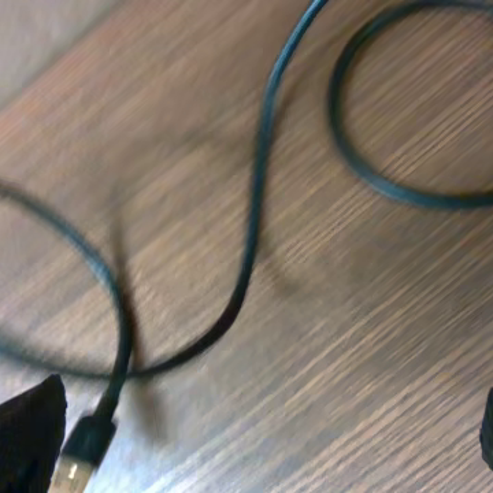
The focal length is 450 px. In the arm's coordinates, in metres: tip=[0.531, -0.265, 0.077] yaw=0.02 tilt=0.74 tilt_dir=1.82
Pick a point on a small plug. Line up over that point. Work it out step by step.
Small plug: pixel (88, 443)
Where the gripper would land: (324, 395)
Gap right in the image ≈ -0.093 m
Gap up in the image ≈ -0.018 m
Image right, in the arm's axes = (cos(yaw), sin(yaw)) = (cos(0.02), sin(0.02)) = (1.000, 0.020)
Image up, in the arm's axes = (-sin(yaw), cos(yaw)) = (-0.020, 1.000)
Move = gap right × image right + gap up × image up = -0.093 × (1.000, 0.020) + (-0.018) × (-0.020, 1.000) = (-0.093, -0.020) m
New position = tip + move = (0.531, -0.265) + (-0.093, -0.020) = (0.438, -0.285) m
Distance to move = √((-0.093)² + (-0.020)²) = 0.095 m
Lined up to begin with (within 0.02 m)? 0.095 ≥ 0.02, so no
